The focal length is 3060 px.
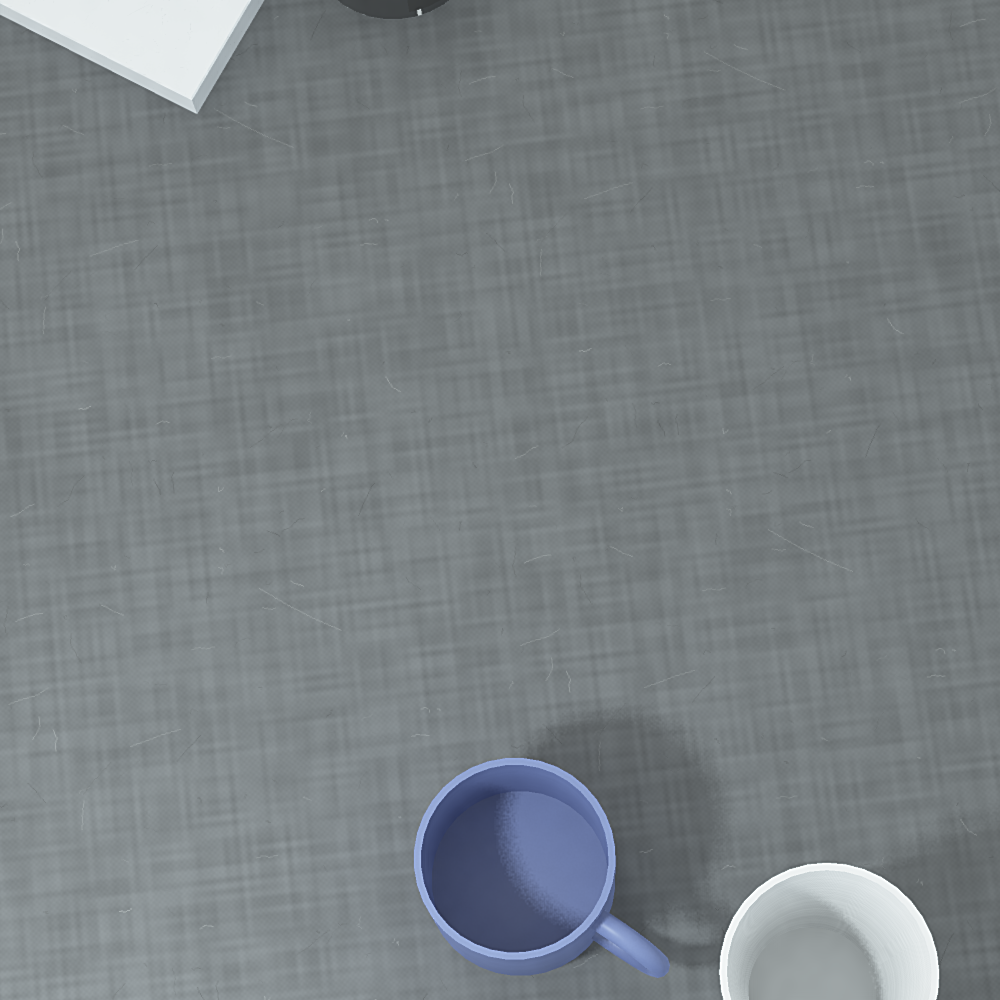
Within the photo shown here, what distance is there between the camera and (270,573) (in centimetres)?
142.9

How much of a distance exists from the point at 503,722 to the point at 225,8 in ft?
1.214

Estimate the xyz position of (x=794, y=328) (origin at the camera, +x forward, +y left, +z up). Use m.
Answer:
(1.447, -0.139, 0.081)

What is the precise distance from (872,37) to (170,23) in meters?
0.339

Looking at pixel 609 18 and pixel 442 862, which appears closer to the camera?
pixel 442 862

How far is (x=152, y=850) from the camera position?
1400mm

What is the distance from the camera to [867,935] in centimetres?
134.9

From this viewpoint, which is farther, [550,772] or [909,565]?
[909,565]

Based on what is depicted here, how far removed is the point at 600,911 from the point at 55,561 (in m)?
0.319

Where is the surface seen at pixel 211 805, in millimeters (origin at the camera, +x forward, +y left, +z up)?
(1404, 132, -140)

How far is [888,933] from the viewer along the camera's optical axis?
1.319m

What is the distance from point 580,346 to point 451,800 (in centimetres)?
23.9

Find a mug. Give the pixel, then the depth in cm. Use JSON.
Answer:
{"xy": [523, 871], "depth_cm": 138.8}

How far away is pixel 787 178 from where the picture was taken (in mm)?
1465

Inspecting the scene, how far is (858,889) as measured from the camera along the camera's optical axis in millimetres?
1297

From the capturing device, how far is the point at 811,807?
1.394 metres

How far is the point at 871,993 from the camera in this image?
1.370 m

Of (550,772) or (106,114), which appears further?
(106,114)
